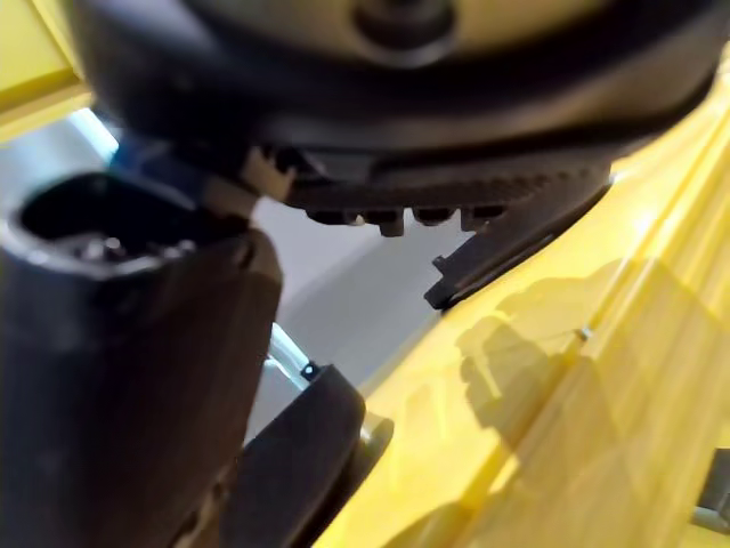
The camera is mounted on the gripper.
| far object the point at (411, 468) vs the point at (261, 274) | point at (411, 468) |
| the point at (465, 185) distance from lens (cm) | 6.6 |
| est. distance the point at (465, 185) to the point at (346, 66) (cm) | 3.1 |
